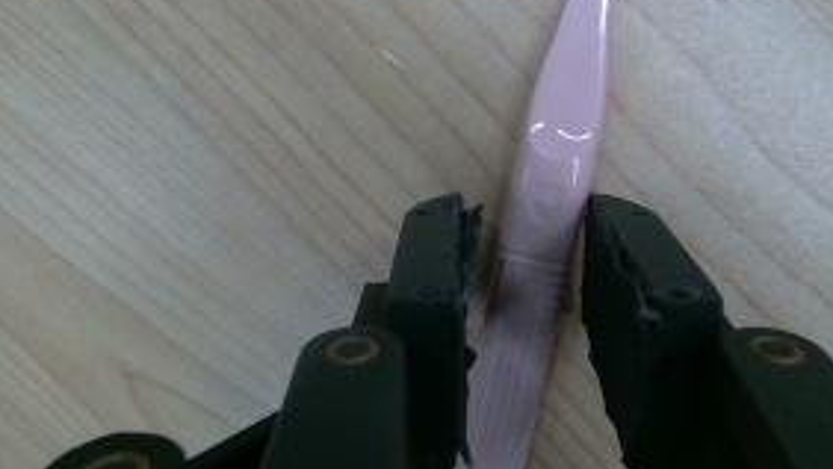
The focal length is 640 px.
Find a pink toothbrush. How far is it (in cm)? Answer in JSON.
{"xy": [574, 69], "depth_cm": 10.3}
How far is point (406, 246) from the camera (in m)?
0.08
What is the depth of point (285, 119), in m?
0.11
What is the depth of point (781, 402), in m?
0.06
